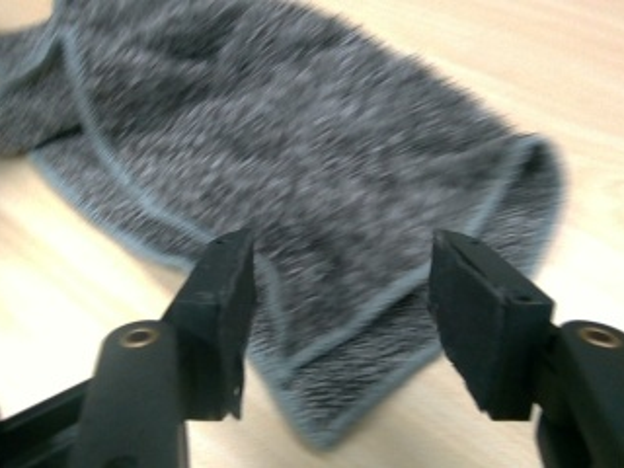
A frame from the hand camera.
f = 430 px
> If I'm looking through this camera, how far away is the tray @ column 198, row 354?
The camera can't see the tray from here.
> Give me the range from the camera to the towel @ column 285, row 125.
I'd say 194 mm.
